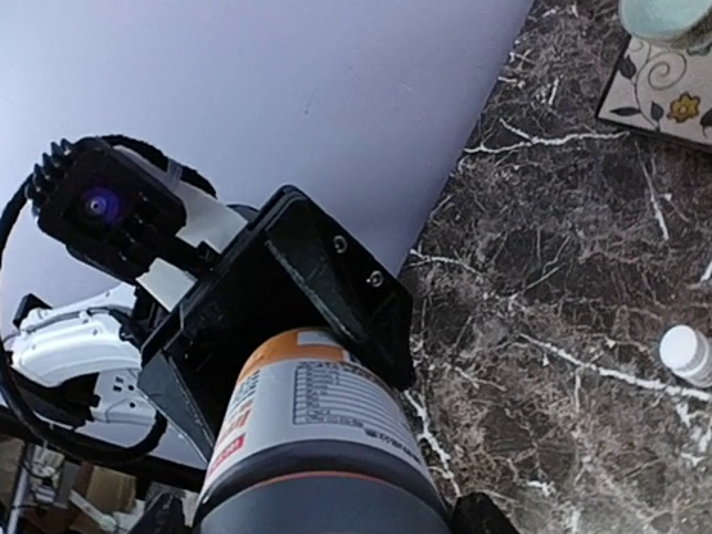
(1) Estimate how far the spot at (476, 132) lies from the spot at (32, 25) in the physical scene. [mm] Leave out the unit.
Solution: 607
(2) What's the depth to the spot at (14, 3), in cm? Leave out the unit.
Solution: 49.8
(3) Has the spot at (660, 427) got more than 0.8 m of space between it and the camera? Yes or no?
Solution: No
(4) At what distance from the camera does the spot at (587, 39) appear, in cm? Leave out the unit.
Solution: 56.5
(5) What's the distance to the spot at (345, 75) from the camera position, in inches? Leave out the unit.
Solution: 26.9
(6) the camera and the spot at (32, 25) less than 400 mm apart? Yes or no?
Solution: No
